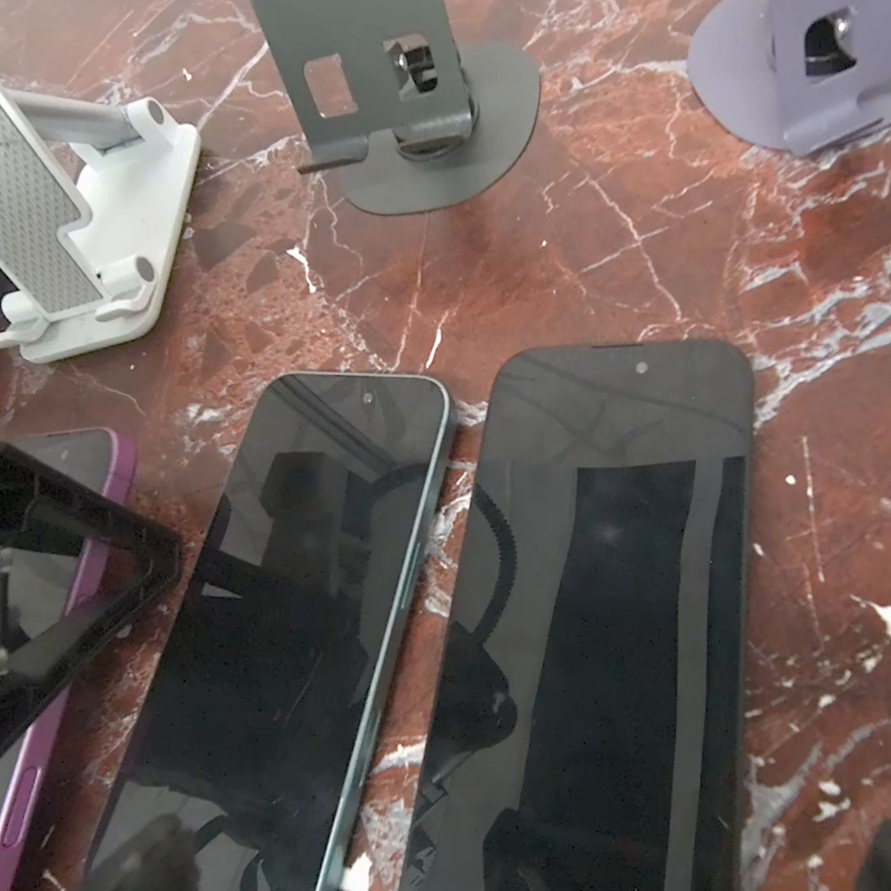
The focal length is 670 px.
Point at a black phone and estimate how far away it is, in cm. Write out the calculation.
Location: (604, 671)
Opposite edges: (437, 686), (742, 704)
Size in pixels = sqrt((742 - 437)^2 + (704 - 686)^2) = 306 px
Actual size: about 7.1 cm
Distance = focal length * actual size / size in pixels = 670 * 7.1 / 306 = 15.5 cm
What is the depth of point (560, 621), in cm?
16.2
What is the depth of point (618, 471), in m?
0.172
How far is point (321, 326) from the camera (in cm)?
23.8
